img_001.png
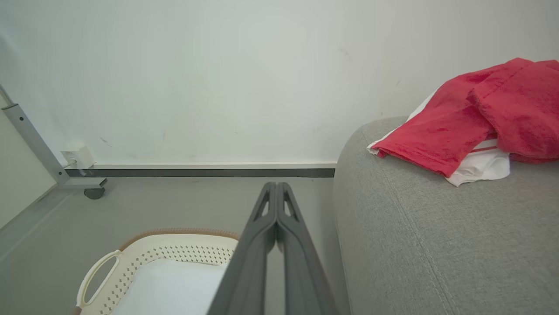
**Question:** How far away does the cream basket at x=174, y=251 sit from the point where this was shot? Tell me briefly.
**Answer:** I'd estimate 50 centimeters.

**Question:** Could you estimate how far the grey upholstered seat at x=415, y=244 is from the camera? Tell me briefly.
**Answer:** It's about 22 centimeters away.

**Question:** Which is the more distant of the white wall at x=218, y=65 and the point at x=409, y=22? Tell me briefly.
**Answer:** The farther one is the white wall at x=218, y=65.

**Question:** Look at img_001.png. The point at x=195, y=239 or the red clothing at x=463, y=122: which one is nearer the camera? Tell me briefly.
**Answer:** I'd say the red clothing at x=463, y=122.

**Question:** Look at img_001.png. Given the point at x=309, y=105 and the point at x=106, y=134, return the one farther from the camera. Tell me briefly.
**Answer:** Looks like the point at x=106, y=134.

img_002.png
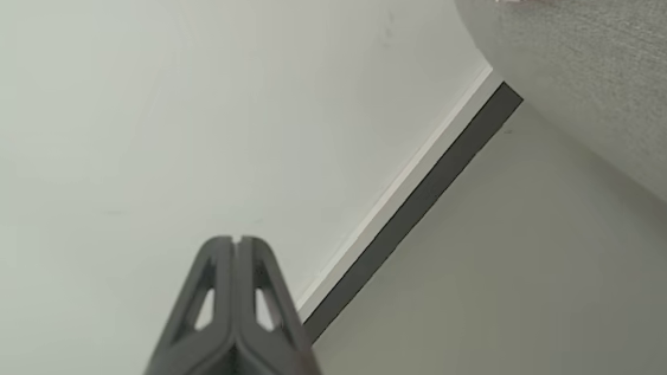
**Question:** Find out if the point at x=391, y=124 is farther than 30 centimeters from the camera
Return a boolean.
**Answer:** true

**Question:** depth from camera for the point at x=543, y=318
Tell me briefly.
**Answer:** The point at x=543, y=318 sits about 61 centimeters away.

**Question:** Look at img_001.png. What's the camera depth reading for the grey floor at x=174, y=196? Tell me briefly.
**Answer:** Maybe 79 centimeters.

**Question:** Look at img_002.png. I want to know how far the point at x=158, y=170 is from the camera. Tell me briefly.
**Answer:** That's 69 centimeters.

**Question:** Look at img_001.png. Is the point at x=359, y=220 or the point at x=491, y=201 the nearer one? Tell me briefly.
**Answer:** The point at x=491, y=201 is nearer.

